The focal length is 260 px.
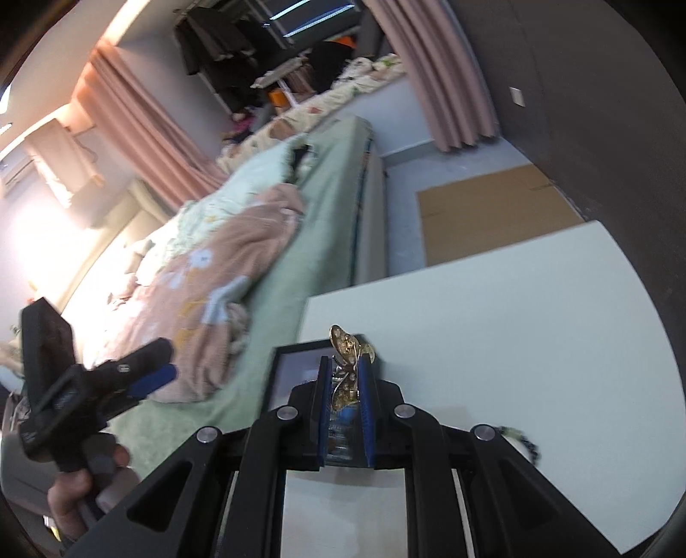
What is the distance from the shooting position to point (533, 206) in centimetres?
82.9

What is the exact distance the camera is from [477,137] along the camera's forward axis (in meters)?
1.247

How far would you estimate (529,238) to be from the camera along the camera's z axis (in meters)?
0.762

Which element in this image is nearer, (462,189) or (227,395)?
(227,395)

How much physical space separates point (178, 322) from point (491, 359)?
483 mm

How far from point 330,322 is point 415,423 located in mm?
282

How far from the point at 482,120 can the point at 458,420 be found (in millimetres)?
1651

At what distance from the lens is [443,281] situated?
0.982 feet

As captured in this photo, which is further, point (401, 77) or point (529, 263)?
point (401, 77)

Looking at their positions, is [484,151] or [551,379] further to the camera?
[484,151]

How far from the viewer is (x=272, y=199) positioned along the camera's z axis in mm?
633

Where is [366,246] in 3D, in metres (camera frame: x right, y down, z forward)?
(0.066, -0.135, 0.741)

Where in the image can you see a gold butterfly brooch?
(346, 342)

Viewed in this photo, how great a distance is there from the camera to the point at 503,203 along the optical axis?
0.926 metres

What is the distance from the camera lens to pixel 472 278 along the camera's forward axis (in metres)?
0.280

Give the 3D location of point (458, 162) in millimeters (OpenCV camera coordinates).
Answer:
(667, -762, 1291)

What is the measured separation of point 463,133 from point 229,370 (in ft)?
5.346

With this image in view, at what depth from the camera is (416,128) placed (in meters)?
1.390
